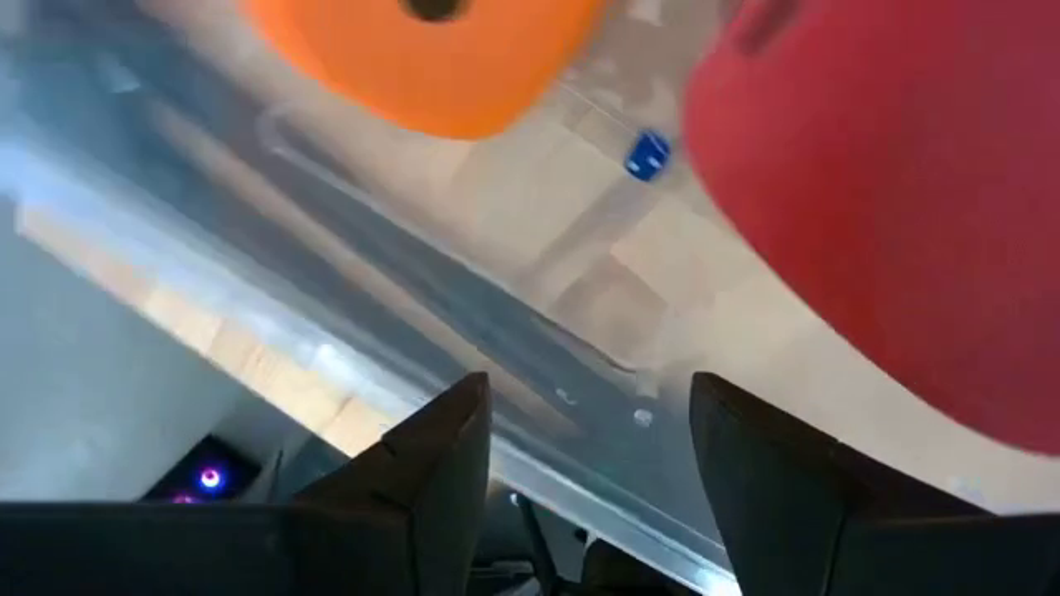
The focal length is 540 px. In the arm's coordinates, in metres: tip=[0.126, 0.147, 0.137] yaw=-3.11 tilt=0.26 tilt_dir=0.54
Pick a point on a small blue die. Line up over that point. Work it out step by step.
Small blue die: at (650, 154)
Where the gripper would land: (632, 202)
Offset right in the image: about 0.006 m
Offset up in the image: about 0.021 m
Image right, in the arm's axes = (cos(yaw), sin(yaw)) = (cos(-3.11), sin(-3.11)) = (-1.000, -0.032)
Image up, in the arm's axes = (-sin(yaw), cos(yaw)) = (0.032, -1.000)
Move = offset right * image right + offset up * image up = 0.006 * (-1.000, -0.032) + 0.021 * (0.032, -1.000) = (-0.005, -0.021) m
Goal = tip + move = (0.126, 0.147) + (-0.005, -0.021) = (0.121, 0.126) m
Length of the move = sqrt((-0.005)^2 + (-0.021)^2) = 0.022 m
Lined up before the move (within 0.02 m)? 0.022 >= 0.02, so no
